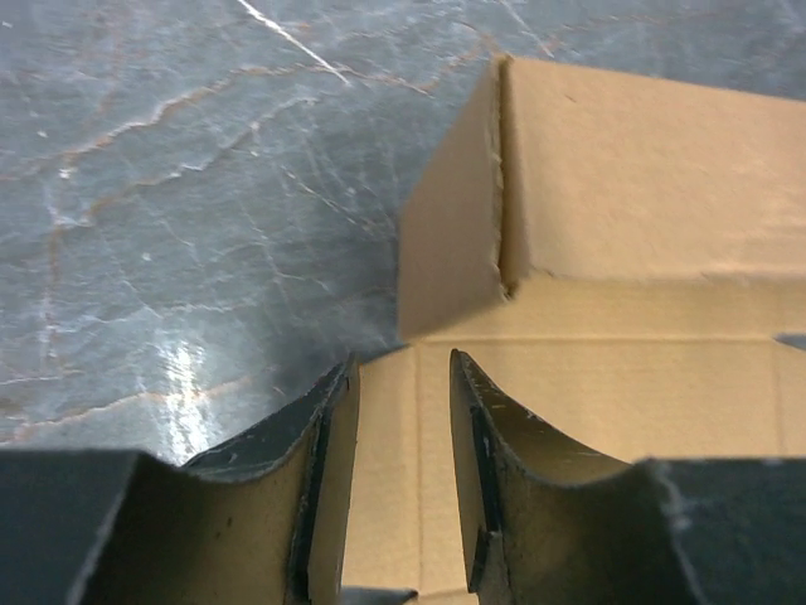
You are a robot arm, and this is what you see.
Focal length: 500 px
Would you say the cardboard seen at (645, 198) is left or right of the gripper?
right
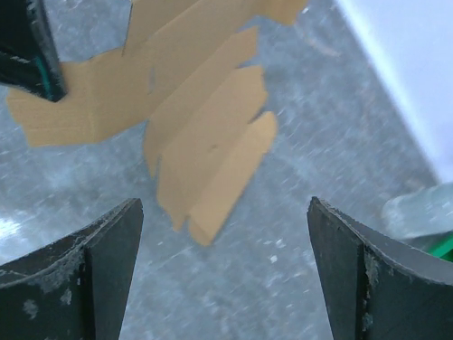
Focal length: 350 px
Would you say the cardboard seen at (174, 78) is left or right of the gripper?
left
